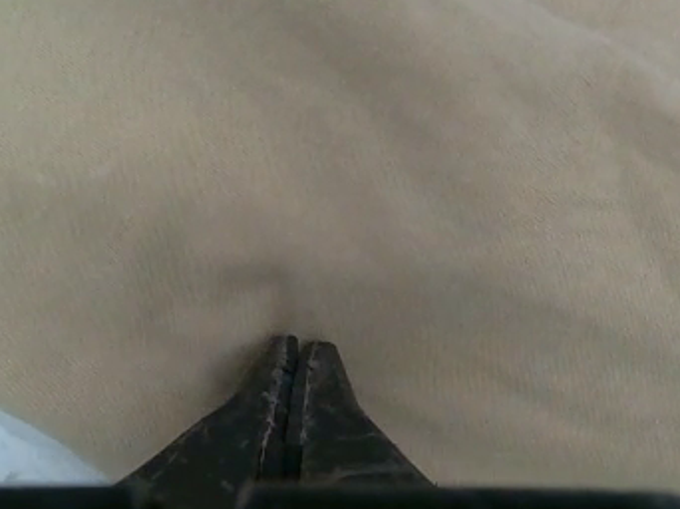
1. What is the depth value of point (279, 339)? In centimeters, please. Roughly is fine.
about 14 centimeters
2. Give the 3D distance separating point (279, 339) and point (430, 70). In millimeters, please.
about 58 millimeters
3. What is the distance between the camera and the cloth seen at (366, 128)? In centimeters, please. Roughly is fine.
about 15 centimeters
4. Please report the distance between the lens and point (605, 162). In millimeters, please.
about 149 millimeters
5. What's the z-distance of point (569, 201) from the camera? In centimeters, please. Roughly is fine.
about 15 centimeters
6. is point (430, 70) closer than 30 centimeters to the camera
yep
